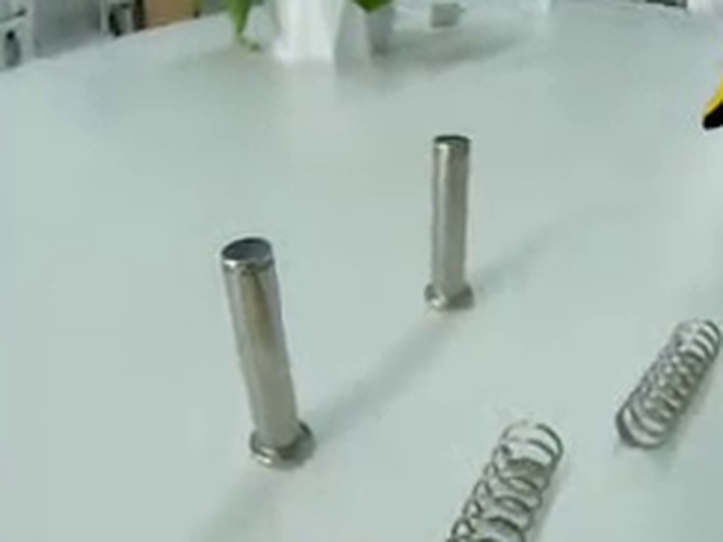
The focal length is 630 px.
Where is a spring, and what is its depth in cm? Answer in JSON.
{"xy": [490, 507], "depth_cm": 14.1}
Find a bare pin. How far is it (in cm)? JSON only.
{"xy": [262, 353], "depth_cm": 13.6}
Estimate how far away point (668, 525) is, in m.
0.139
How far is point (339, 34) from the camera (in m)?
0.587
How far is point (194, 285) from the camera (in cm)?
22.7
